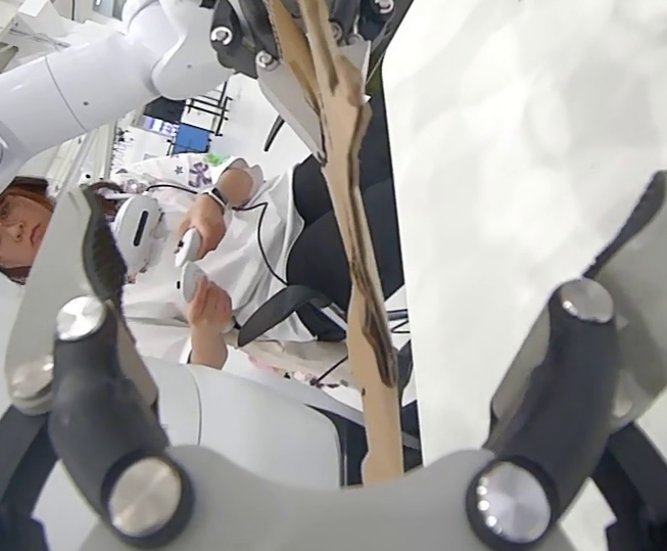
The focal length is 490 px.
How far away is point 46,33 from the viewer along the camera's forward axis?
5020 millimetres

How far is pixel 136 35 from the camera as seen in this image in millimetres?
490

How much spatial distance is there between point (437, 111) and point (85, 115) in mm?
379

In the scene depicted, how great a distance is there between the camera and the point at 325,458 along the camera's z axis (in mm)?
601

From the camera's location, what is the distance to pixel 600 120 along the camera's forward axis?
0.287 m

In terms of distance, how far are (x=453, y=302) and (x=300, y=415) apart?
0.259 metres

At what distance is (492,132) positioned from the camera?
39.9 centimetres

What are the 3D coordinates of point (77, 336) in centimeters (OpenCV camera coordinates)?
(-4.3, 1.0, 8.5)

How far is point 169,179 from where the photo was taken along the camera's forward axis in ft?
3.396

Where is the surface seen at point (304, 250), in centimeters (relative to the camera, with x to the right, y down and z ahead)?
(-5.9, -4.7, 89.0)

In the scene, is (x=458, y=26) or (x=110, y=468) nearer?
(x=110, y=468)

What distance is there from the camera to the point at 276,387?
625mm

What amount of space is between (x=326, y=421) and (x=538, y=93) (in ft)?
1.478

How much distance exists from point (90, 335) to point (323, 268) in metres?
0.785

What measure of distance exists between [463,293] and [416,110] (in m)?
0.241

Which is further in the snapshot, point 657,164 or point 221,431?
point 221,431

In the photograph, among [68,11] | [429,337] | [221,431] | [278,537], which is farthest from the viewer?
[68,11]

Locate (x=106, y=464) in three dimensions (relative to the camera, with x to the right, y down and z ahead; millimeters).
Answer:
(-31, 25, 72)

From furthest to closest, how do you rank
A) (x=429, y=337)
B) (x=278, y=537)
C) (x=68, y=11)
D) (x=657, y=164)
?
(x=68, y=11), (x=429, y=337), (x=657, y=164), (x=278, y=537)

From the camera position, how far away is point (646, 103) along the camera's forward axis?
0.836 feet

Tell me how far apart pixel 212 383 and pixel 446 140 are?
0.360 meters

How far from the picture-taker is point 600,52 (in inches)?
11.35

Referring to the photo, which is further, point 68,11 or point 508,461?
point 68,11
